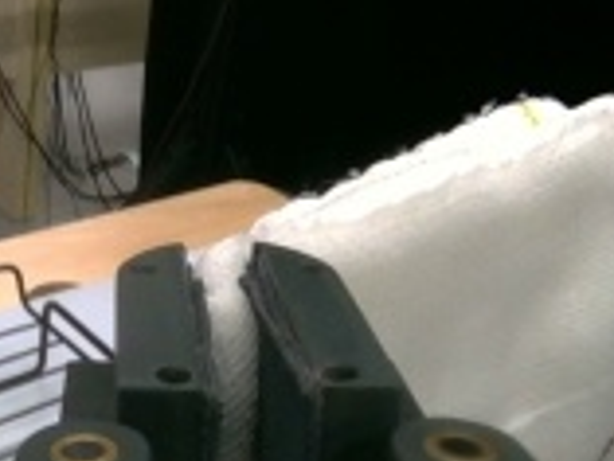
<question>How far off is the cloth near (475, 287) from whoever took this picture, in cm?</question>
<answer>14.1</answer>
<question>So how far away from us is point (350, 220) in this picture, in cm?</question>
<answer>11.7</answer>
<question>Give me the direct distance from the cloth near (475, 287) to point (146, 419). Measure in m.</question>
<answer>0.076</answer>
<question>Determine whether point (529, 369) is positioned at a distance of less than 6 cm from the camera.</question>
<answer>Nope</answer>
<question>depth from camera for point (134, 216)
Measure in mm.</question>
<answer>618</answer>
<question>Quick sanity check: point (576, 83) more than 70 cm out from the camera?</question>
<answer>Yep</answer>
